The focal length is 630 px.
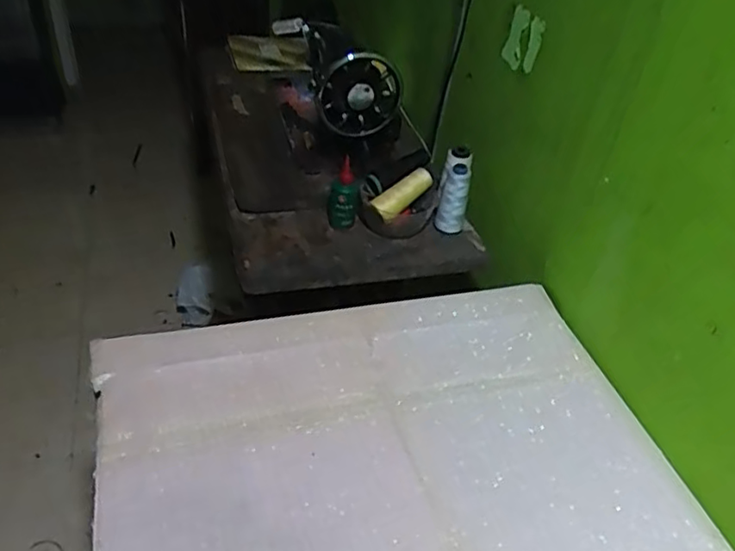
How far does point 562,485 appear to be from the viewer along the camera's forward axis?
0.678 m

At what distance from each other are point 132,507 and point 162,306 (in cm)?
142.4

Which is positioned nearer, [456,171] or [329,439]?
[329,439]

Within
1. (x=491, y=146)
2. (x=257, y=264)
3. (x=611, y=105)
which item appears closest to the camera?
(x=611, y=105)

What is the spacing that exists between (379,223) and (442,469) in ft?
1.446

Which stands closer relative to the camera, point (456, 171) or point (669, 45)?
point (669, 45)

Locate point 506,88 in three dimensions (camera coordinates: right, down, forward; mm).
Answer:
(230, -311, 1040)

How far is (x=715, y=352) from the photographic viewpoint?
25.24 inches

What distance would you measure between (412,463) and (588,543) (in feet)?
0.629

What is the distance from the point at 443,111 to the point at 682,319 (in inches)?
26.06

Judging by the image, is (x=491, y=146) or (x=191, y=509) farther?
(x=491, y=146)

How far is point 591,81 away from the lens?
0.832m

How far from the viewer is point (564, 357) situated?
814 millimetres

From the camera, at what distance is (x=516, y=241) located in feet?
3.221

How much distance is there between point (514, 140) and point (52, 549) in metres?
1.265

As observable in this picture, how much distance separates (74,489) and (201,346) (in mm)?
932

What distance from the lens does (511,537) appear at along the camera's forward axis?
629mm

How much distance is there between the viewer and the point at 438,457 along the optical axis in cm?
69.2

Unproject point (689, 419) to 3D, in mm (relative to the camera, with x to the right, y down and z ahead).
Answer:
(339, 152, 659)

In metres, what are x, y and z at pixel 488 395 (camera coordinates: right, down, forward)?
(0.147, 0.147, 0.766)

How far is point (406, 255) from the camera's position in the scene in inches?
38.53

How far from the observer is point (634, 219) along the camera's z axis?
2.465 feet

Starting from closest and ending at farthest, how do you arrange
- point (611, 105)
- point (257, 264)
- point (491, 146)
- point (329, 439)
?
point (329, 439)
point (611, 105)
point (257, 264)
point (491, 146)
